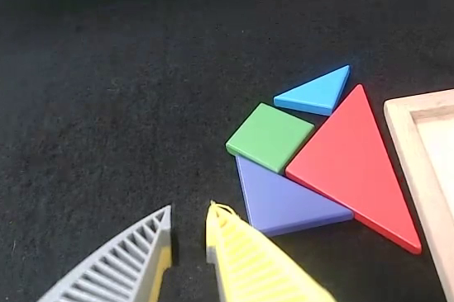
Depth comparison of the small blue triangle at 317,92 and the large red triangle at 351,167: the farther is the small blue triangle.
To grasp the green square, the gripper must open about three centimetres.
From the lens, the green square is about twenty centimetres away.
